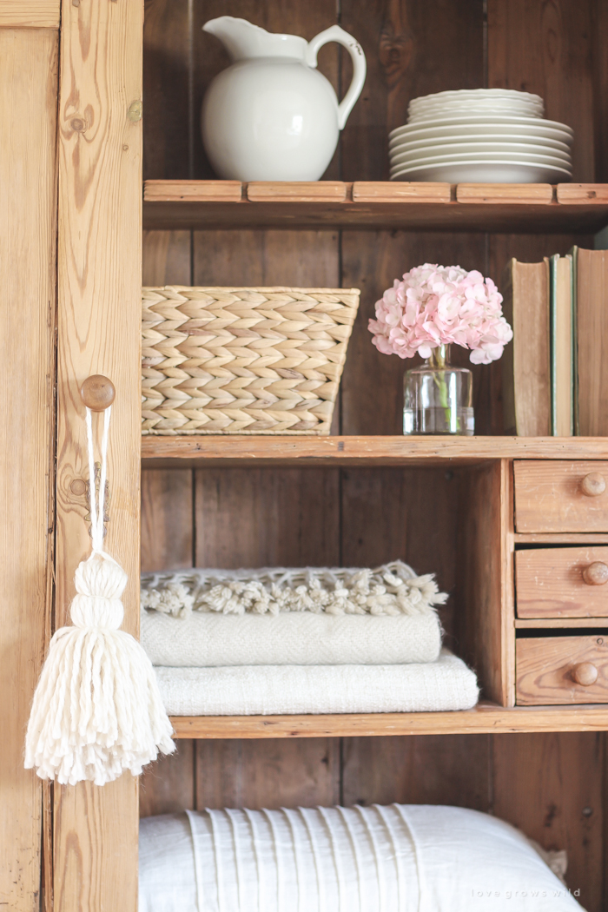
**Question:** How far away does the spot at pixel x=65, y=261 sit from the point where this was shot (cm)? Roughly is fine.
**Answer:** 145 cm or so.

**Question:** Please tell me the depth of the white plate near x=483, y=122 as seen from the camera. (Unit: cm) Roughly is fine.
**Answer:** It's 165 cm away.

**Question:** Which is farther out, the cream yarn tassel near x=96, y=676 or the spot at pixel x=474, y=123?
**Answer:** I think the spot at pixel x=474, y=123.

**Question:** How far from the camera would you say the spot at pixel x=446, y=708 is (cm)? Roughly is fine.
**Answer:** Roughly 152 cm.

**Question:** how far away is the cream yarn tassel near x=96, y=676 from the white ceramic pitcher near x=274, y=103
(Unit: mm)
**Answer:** About 820 mm, straight-line.

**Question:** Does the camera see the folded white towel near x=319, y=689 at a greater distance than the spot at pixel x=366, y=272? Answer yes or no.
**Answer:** No.

